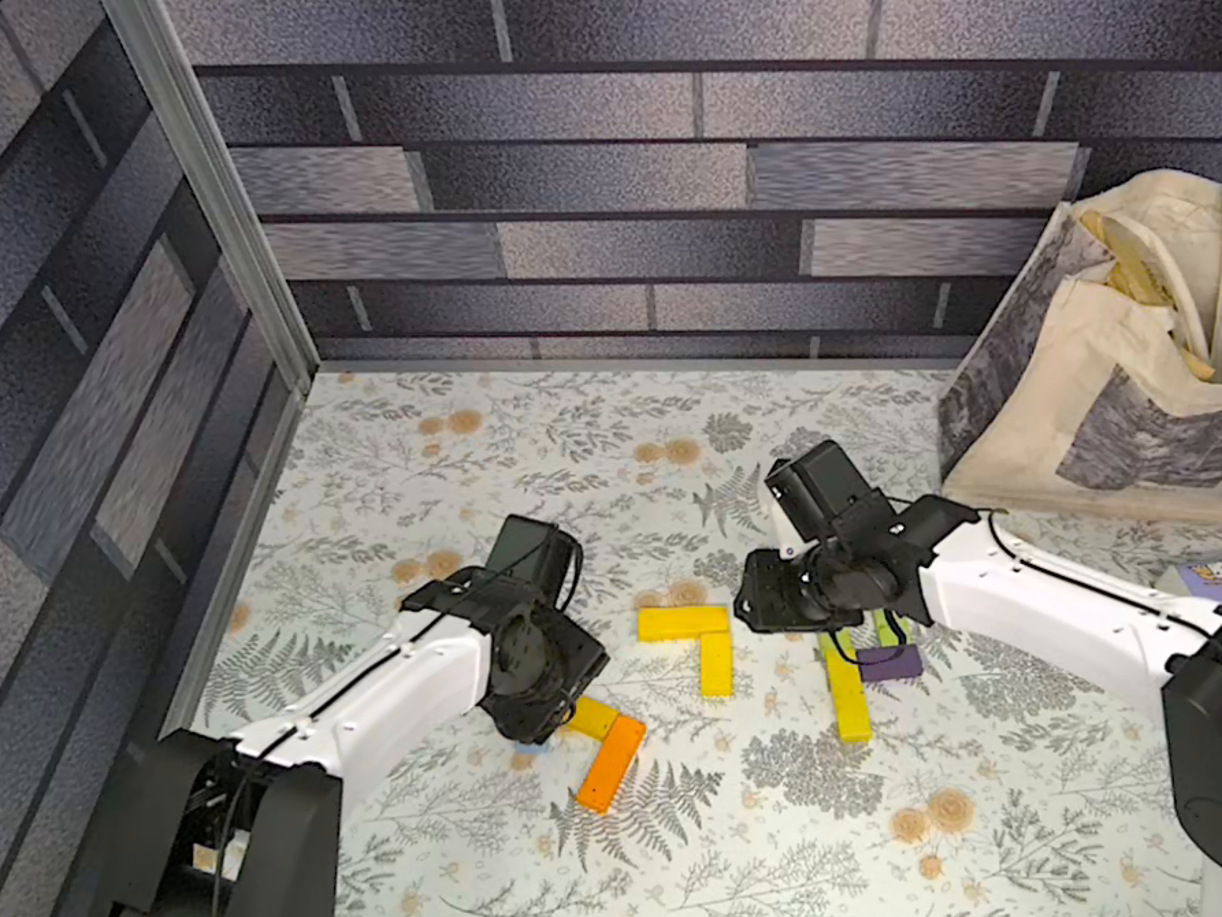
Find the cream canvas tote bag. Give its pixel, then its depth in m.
(1166, 346), 0.874 m
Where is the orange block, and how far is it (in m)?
(609, 771), 0.908 m
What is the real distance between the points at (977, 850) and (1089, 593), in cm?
39.8
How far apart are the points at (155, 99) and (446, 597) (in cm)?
64.4
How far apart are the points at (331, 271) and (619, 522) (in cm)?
46.1
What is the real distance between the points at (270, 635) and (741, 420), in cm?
55.8
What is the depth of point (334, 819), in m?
0.466
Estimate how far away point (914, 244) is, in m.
1.145
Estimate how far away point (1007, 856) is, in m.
0.862
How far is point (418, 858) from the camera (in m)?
0.860
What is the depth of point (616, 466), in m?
1.139
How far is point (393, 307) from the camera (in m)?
1.208
